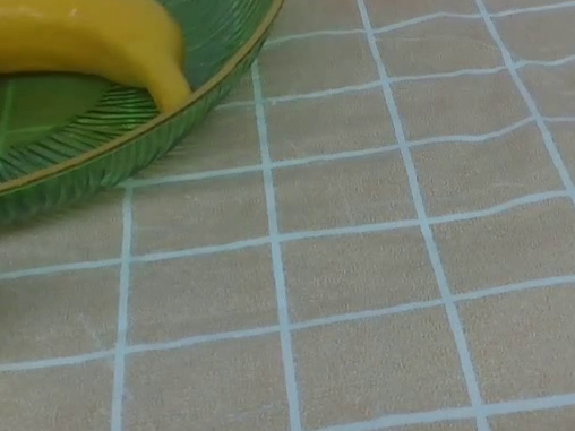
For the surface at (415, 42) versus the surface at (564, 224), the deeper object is the surface at (415, 42).
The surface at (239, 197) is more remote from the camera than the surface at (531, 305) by 5 cm.
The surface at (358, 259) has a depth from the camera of 32 cm.
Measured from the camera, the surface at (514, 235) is 32 cm away.
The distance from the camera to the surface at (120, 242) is 33 cm.
